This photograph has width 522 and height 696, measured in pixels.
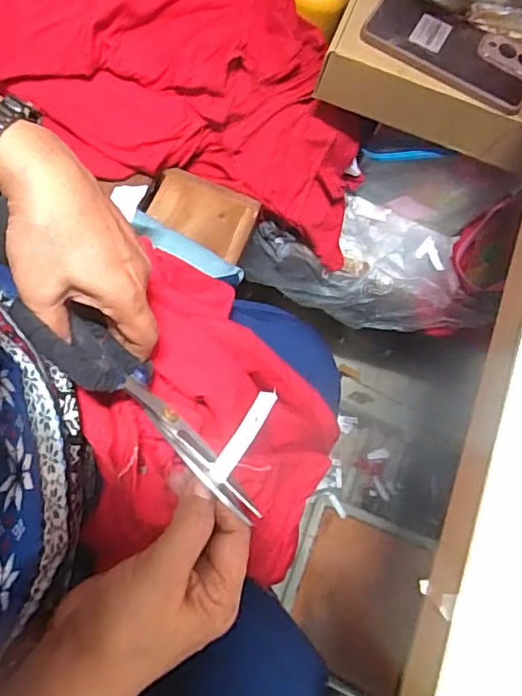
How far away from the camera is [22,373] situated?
13.24 inches

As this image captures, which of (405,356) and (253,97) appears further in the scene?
(405,356)

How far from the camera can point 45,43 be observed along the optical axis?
56.2 centimetres

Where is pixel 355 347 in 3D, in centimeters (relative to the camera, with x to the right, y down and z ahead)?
(18.0, -0.8, 113.9)

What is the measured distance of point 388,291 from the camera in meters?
0.73

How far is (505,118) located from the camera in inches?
20.59

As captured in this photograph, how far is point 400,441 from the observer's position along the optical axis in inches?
40.92

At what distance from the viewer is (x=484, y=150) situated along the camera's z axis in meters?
0.56

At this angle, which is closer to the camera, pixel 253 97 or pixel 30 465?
pixel 30 465

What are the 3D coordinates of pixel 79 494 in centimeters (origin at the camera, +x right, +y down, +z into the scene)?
(-11.8, 9.2, 37.6)

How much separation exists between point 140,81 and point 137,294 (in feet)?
1.28

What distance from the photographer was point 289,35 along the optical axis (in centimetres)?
62.4

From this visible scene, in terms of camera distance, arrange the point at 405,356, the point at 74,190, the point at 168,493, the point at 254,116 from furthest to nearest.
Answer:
the point at 405,356, the point at 254,116, the point at 168,493, the point at 74,190

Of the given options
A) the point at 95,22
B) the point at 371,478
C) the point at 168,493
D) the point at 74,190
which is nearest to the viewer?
the point at 74,190

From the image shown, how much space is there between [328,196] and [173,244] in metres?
0.23

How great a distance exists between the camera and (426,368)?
1120 millimetres

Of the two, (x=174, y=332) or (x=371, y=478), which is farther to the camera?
(x=371, y=478)

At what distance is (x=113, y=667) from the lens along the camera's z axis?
10.93 inches

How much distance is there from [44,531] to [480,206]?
0.62 m

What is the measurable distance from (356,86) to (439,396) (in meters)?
0.65

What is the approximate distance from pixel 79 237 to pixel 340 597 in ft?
2.59

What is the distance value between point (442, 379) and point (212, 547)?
0.87 m

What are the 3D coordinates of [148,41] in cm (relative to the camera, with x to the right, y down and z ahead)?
(-12.4, -34.0, 57.9)
